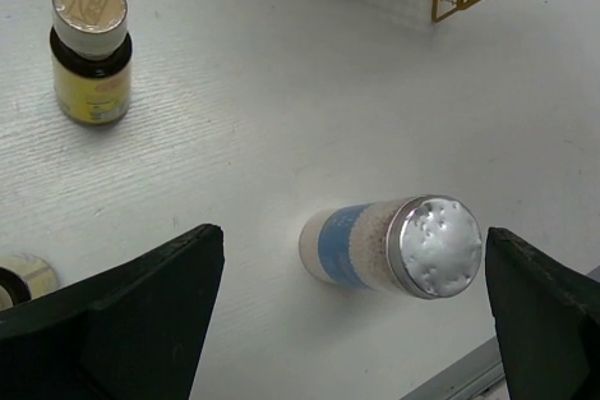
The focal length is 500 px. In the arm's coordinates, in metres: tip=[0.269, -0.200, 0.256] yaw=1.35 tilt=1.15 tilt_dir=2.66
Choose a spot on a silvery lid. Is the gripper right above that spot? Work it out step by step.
Silvery lid: at (434, 238)
Where the gripper would land: (193, 261)
Error right in the image ≈ 0.097 m
Error up in the image ≈ 0.011 m
Image right, in the arm's axes = (cos(yaw), sin(yaw)) = (cos(1.35), sin(1.35)) = (0.219, 0.976)
Image up, in the arm's axes = (-sin(yaw), cos(yaw)) = (-0.976, 0.219)
Move = error right * image right + error up * image up = 0.097 * (0.219, 0.976) + 0.011 * (-0.976, 0.219) = (0.011, 0.097) m
Target = tip + move = (0.269, -0.200) + (0.011, 0.097) = (0.280, -0.103) m
Length of the move = sqrt(0.011^2 + 0.097^2) = 0.098 m
Lined up (within 0.02 m)? 0.098 >= 0.02, so no
